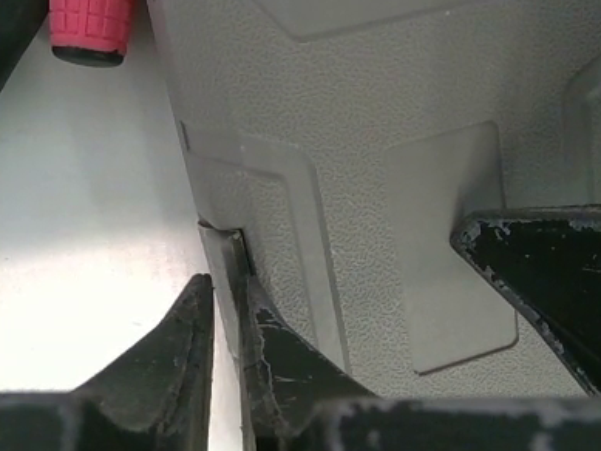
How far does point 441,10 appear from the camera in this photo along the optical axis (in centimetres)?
14.5

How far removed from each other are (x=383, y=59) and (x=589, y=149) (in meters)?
0.062

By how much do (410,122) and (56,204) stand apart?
3.98 inches

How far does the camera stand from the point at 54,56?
158mm

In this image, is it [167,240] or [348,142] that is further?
[167,240]

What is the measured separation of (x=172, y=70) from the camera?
0.448 feet

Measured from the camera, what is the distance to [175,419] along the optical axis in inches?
2.83

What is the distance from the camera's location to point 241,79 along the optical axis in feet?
0.445

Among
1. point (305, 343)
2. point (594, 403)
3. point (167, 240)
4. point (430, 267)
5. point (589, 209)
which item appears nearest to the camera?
point (594, 403)

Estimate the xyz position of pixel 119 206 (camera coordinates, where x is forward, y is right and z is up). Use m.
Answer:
(0.175, -0.054, 0.006)

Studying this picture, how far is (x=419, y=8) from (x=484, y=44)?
19 mm

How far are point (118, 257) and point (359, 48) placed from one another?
9.3cm

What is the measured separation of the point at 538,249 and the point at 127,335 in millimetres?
120

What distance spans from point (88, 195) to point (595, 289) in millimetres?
131

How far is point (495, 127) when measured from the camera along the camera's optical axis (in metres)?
0.156

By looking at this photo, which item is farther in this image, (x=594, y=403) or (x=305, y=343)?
(x=305, y=343)

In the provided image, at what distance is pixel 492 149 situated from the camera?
0.158 metres

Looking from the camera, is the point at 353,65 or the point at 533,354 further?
the point at 533,354

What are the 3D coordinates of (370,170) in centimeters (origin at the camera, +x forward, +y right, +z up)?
(15.0, 1.7, 1.3)

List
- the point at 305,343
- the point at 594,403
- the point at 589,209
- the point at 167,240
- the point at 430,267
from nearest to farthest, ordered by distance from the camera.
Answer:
the point at 594,403, the point at 305,343, the point at 589,209, the point at 430,267, the point at 167,240

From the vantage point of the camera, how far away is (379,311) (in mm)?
160

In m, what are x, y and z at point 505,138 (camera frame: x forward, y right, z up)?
(0.158, 0.051, 0.022)

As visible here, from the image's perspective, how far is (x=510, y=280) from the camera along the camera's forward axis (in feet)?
0.494
